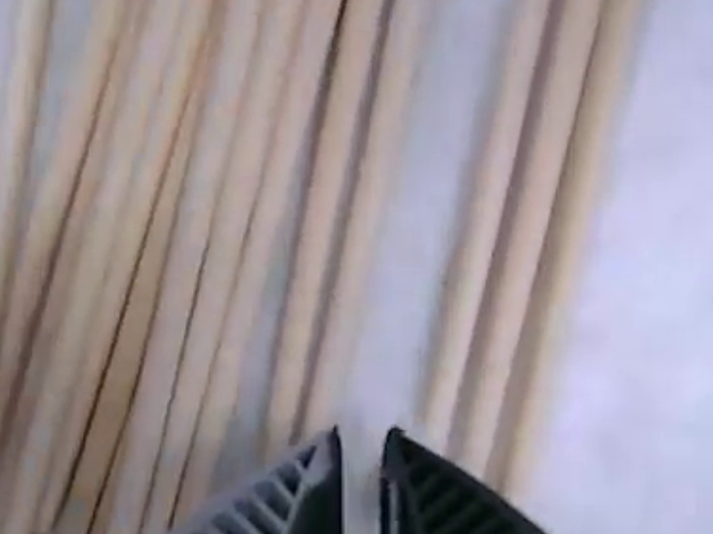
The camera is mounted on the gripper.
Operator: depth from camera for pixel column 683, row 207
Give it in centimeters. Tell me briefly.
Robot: 13.8 centimeters or so.
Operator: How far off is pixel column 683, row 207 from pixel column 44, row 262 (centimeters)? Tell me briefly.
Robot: Looks like 11.0 centimeters.
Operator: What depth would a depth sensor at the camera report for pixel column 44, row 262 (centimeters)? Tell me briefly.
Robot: Close to 15.5 centimeters.
